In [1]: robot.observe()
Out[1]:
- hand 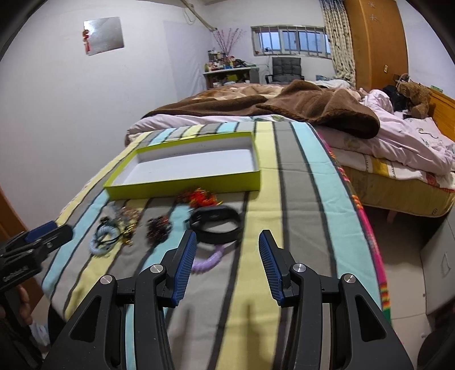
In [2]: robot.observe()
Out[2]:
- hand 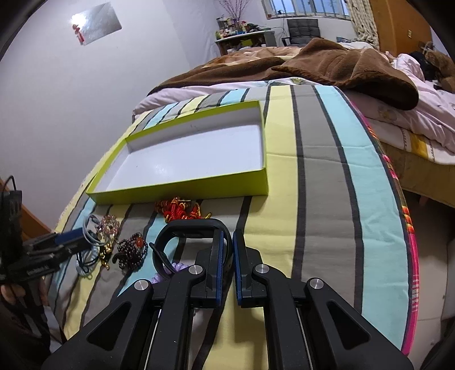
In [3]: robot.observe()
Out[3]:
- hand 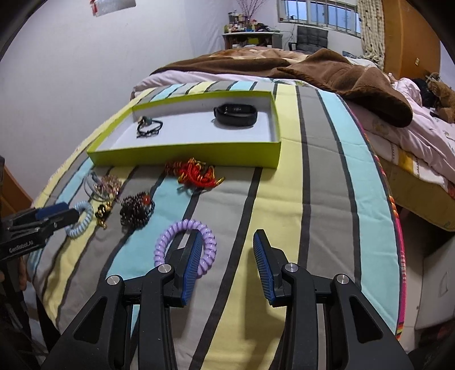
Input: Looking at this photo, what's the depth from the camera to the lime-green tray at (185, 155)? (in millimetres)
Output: The image puts the lime-green tray at (185, 155) at a depth of 182mm.
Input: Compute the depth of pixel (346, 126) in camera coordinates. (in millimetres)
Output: Pixel (346, 126) appears at a camera distance of 217mm.
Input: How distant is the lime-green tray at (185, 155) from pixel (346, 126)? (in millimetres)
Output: Measured point to point, pixel (346, 126) and the lime-green tray at (185, 155) are 249mm apart.
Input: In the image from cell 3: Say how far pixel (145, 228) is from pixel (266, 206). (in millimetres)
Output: Measured point to point, pixel (145, 228) and pixel (266, 206) are 113mm apart.
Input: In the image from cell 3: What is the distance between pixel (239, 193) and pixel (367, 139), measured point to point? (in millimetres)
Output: The real-world distance between pixel (239, 193) and pixel (367, 139) is approximately 211mm.
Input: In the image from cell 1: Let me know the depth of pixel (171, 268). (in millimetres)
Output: Looking through the camera, pixel (171, 268) is about 78mm away.
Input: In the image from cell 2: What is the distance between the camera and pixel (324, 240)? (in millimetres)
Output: Relative to the camera, pixel (324, 240) sits at a depth of 117mm.
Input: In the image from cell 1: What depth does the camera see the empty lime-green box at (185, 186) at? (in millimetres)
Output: By my estimate, the empty lime-green box at (185, 186) is 250mm from the camera.
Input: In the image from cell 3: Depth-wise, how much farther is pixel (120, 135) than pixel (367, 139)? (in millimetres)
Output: How much farther pixel (120, 135) is than pixel (367, 139) from the camera: 90mm.
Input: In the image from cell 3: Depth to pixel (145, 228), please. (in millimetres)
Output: By my estimate, pixel (145, 228) is 150mm from the camera.
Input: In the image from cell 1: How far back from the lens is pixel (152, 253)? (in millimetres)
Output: The camera is separated from pixel (152, 253) by 187mm.
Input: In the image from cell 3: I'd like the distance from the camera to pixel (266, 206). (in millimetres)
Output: The depth of pixel (266, 206) is 151mm.
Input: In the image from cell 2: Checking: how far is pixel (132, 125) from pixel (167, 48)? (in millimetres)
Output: Taking depth into account, pixel (132, 125) and pixel (167, 48) are 1507mm apart.
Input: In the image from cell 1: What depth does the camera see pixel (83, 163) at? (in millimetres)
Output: Along the camera's viewing axis, pixel (83, 163) is 989mm out.
